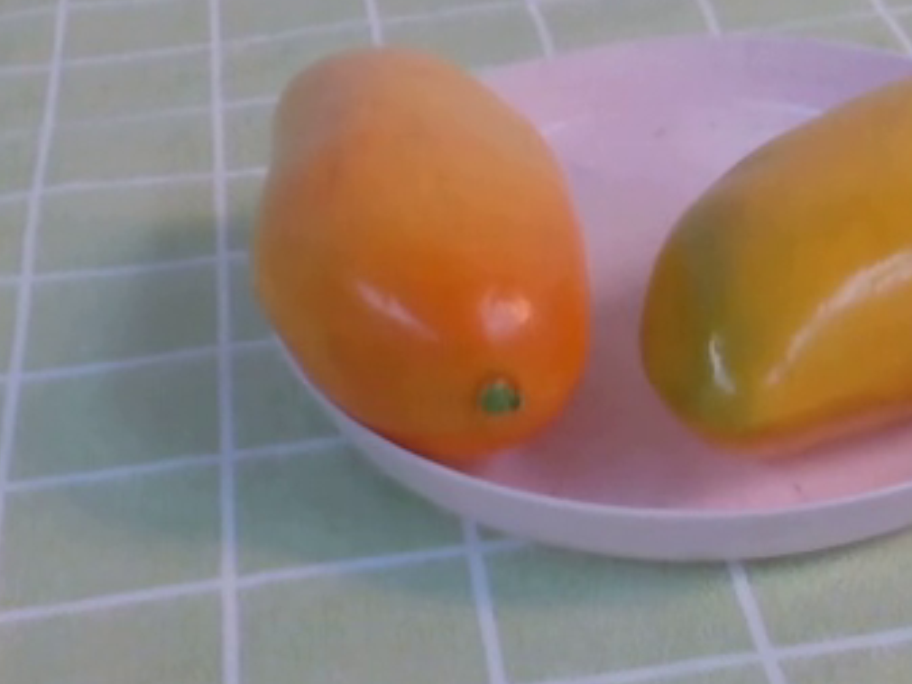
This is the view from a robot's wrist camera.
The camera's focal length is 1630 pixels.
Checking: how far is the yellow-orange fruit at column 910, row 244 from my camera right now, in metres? 0.279 metres
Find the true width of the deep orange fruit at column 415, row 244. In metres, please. 0.063 metres
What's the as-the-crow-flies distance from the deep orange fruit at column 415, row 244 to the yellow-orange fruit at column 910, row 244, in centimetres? 8.5 centimetres
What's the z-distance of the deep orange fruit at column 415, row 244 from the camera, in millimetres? 289 millimetres
